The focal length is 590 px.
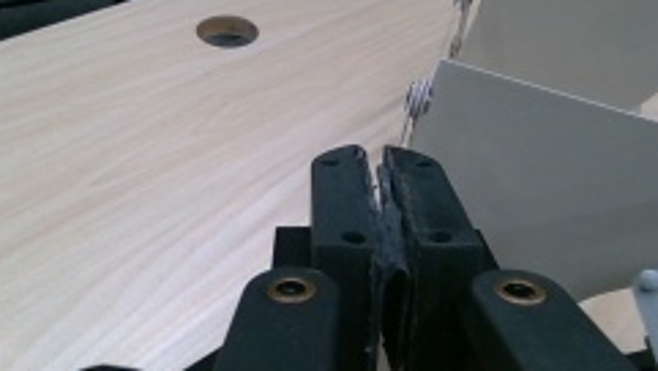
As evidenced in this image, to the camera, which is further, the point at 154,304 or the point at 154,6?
the point at 154,6

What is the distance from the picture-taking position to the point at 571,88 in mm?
312

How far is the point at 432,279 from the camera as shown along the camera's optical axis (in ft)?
0.262

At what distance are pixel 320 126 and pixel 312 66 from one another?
2.82 inches

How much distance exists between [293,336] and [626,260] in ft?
0.556

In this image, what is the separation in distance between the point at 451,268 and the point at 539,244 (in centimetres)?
13.3

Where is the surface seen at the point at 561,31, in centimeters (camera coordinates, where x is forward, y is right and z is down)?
(29.4, 11.6, -7.7)

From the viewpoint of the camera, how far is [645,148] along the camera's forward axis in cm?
17.9

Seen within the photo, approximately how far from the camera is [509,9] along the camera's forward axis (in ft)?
0.974

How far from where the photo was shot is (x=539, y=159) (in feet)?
0.615

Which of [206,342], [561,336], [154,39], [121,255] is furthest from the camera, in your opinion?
[154,39]

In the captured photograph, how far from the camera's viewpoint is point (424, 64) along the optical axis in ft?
1.547

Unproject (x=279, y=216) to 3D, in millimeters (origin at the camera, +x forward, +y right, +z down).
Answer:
(340, -28, 18)

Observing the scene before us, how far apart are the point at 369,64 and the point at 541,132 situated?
292 millimetres

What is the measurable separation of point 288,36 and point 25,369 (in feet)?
1.025

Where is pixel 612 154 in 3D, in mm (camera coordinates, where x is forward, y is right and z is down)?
(182, 87, -10)

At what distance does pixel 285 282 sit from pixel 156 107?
34.3cm

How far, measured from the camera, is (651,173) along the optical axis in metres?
0.182

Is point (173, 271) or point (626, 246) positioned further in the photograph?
point (173, 271)

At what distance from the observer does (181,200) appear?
1.111 feet

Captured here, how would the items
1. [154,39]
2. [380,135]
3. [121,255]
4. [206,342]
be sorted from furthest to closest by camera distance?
1. [154,39]
2. [380,135]
3. [121,255]
4. [206,342]

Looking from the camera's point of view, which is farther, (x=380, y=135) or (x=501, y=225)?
(x=380, y=135)

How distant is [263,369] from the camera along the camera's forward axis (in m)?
0.060
